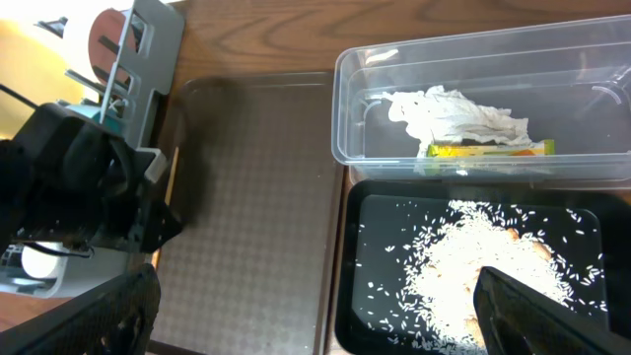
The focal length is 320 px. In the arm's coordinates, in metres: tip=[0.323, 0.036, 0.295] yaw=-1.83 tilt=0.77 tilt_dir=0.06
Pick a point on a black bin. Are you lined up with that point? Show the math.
Black bin: pixel (394, 257)
Going straight down, the gripper lands at: (388, 279)
Error right in the image ≈ 0.008 m
Error up in the image ≈ 0.023 m
Image right, in the arm's axes = (cos(yaw), sin(yaw)) = (cos(-1.83), sin(-1.83)) = (-0.256, -0.967)
Image up, in the arm's axes = (-sin(yaw), cos(yaw)) = (0.967, -0.256)
Move = error right × image right + error up × image up = 0.008 × (-0.256, -0.967) + 0.023 × (0.967, -0.256) = (0.020, -0.014) m
New position = tip + move = (0.323, 0.036) + (0.020, -0.014) = (0.343, 0.022) m
Length of the move = √(0.020² + (-0.014)²) = 0.024 m
Lined up (within 0.02 m)? 0.024 ≥ 0.02, so no
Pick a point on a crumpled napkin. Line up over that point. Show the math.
Crumpled napkin: pixel (454, 110)
Going straight down, the gripper lands at: (388, 279)
Error right in the image ≈ 0.089 m
Error up in the image ≈ 0.189 m
Image right, in the arm's axes = (cos(yaw), sin(yaw)) = (cos(-1.83), sin(-1.83)) = (-0.256, -0.967)
Image up, in the arm's axes = (-sin(yaw), cos(yaw)) = (0.967, -0.256)
Move = error right × image right + error up × image up = 0.089 × (-0.256, -0.967) + 0.189 × (0.967, -0.256) = (0.160, -0.134) m
New position = tip + move = (0.323, 0.036) + (0.160, -0.134) = (0.483, -0.098) m
Length of the move = √(0.160² + (-0.134)²) = 0.209 m
Lined up before moving (within 0.02 m)? 0.209 ≥ 0.02, so no
